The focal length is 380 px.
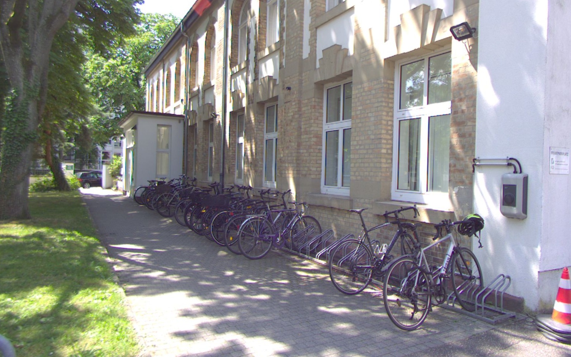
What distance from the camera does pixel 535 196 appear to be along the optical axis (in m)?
4.02

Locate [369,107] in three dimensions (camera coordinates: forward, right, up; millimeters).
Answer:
(6412, 1433, 1160)

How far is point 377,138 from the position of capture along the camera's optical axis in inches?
248

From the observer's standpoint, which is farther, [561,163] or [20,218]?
[20,218]

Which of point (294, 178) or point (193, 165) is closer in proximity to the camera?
point (294, 178)

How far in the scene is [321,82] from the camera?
26.5 feet

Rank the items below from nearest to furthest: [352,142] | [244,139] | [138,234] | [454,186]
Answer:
[454,186] < [352,142] < [138,234] < [244,139]

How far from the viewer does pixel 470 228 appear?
4.16 m

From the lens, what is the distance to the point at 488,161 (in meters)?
4.49

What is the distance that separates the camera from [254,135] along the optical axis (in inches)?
418

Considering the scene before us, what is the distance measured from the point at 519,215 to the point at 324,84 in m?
4.88

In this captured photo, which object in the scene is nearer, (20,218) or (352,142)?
(352,142)

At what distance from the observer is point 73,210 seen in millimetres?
11180

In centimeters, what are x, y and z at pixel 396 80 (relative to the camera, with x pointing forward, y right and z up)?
(632, 189, 159)

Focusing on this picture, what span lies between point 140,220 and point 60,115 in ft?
36.0

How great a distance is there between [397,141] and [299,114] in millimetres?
2780

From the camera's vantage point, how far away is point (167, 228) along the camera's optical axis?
30.4ft

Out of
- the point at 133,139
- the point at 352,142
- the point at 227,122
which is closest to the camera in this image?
the point at 352,142

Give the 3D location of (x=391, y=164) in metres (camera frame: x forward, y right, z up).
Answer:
(6.33, 1.79, 0.24)

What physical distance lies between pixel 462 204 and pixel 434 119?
178 centimetres

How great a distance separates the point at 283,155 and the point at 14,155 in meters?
5.97

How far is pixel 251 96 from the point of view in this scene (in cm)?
1064

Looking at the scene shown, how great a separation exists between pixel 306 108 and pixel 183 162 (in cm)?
990
